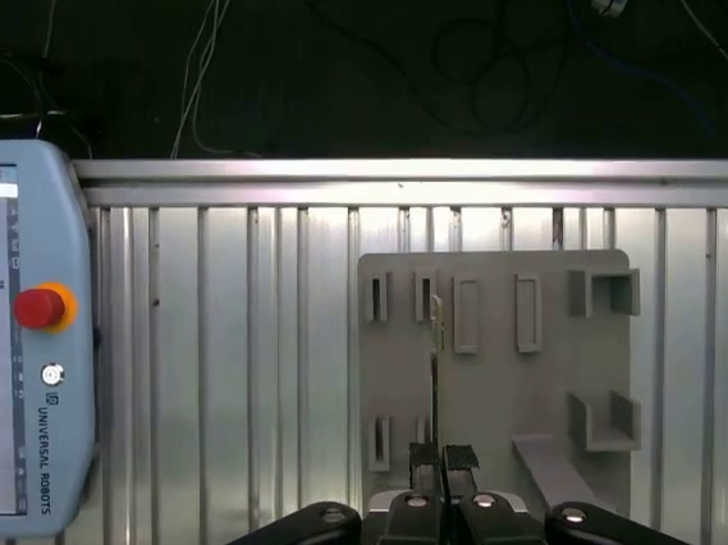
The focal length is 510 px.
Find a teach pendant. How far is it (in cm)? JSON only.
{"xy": [39, 342], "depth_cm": 37.0}
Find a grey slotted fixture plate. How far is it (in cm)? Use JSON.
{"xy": [493, 380], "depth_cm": 38.8}
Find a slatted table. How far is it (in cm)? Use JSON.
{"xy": [232, 342], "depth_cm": 40.0}
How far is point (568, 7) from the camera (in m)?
1.20
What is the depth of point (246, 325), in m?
0.40
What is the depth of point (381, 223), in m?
0.40
